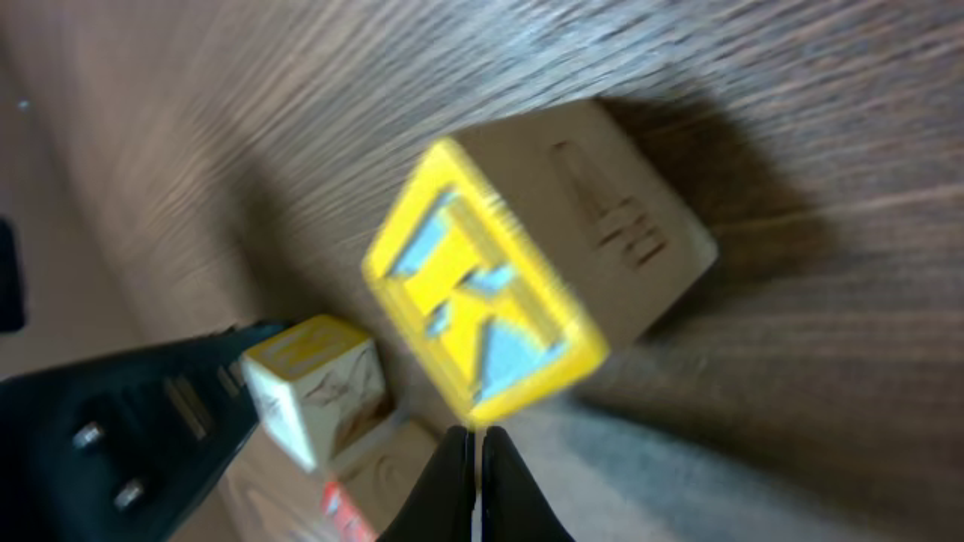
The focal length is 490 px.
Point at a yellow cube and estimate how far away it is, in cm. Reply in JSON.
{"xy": [539, 249], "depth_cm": 5.0}
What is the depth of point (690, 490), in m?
0.085
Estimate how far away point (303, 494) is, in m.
0.285
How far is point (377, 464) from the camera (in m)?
0.133
